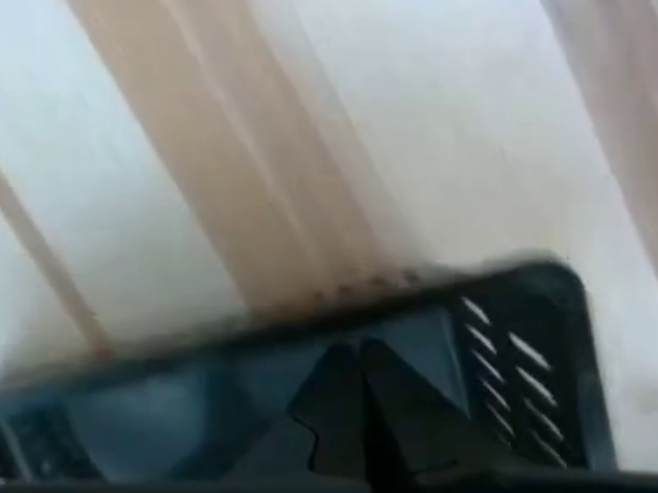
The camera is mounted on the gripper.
- How far does the camera sit from pixel (86, 65)?
- 12.9 centimetres
- Depth reading at pixel (99, 58)?
- 12.8 centimetres
- how far between pixel (99, 58) and pixel (4, 120)
- 2.9 centimetres
